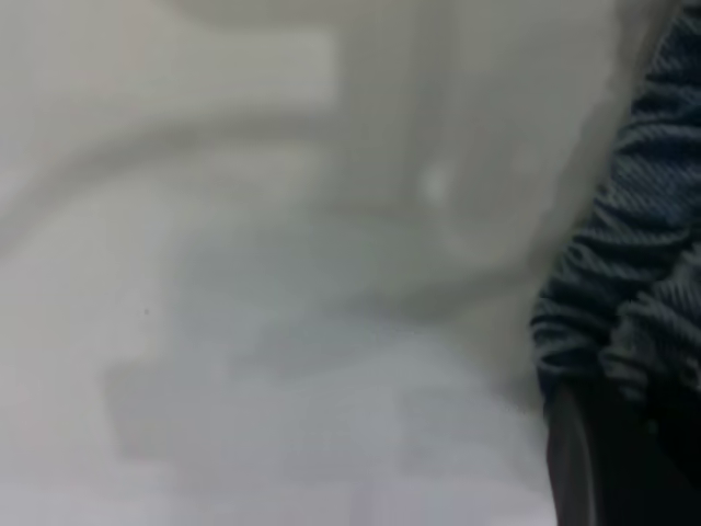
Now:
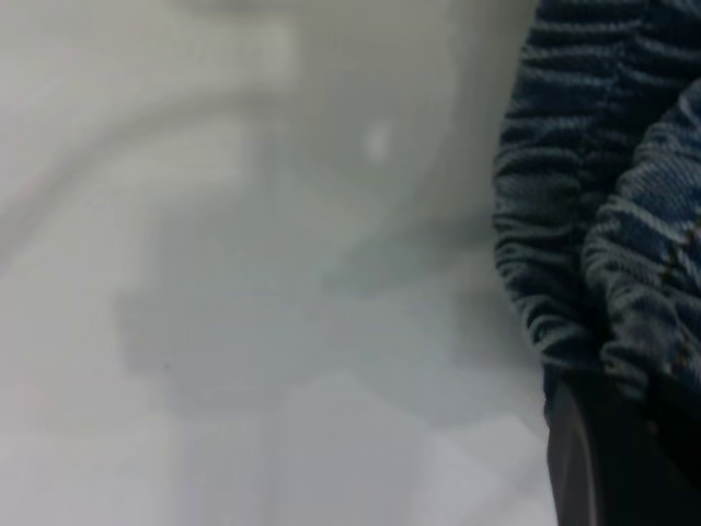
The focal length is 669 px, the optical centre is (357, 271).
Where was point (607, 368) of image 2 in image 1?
on the gripper
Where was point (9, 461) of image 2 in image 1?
out of view
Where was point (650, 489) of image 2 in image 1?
on the gripper
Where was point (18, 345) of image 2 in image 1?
out of view
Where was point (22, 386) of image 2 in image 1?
out of view
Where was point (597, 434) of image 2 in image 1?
on the gripper
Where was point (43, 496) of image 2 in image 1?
out of view
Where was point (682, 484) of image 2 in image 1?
on the gripper
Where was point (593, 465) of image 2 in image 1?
on the gripper
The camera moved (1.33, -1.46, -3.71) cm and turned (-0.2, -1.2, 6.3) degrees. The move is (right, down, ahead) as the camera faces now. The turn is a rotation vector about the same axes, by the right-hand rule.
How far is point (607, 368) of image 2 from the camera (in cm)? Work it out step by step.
Same point in image 1: it moves with the camera, so can't triangulate
Depth ≈ 12.3 cm
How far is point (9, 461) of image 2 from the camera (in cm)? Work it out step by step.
Same point in image 1: out of view, so can't triangulate
Depth ≈ 17.4 cm
